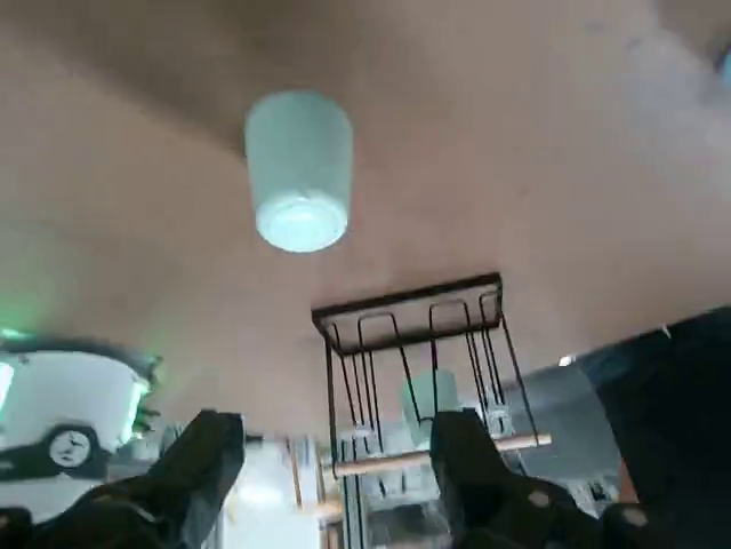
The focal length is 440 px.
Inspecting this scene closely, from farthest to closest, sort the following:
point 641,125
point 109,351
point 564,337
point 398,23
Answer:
point 564,337
point 109,351
point 641,125
point 398,23

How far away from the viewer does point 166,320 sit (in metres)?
0.509

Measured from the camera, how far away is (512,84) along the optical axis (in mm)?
294

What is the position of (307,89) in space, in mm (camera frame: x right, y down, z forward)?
(-39, -121, 280)

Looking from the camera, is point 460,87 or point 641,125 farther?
point 641,125

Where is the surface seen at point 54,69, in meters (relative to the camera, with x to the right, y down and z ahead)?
(-0.181, -0.121, 0.252)

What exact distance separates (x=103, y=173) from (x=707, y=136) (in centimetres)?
47.0

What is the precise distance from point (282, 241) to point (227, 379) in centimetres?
47.8

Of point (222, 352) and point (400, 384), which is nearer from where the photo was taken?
point (222, 352)

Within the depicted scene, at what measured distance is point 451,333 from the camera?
1.982 feet

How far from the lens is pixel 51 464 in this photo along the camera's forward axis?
461mm

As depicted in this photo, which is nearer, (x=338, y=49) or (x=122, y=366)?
(x=338, y=49)

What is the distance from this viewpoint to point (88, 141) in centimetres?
29.4

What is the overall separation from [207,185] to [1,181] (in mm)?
141

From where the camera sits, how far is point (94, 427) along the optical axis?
20.03 inches

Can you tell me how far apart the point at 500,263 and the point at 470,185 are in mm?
140

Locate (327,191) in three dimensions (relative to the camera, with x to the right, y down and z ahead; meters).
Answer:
(-0.024, -0.050, 0.253)

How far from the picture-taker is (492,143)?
33.5 centimetres

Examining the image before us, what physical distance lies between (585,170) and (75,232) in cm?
43.2

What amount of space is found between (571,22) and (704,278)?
1.527 ft

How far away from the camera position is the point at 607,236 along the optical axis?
460 mm

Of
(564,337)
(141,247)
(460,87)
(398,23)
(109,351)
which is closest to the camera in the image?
(398,23)

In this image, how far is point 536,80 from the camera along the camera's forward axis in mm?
293
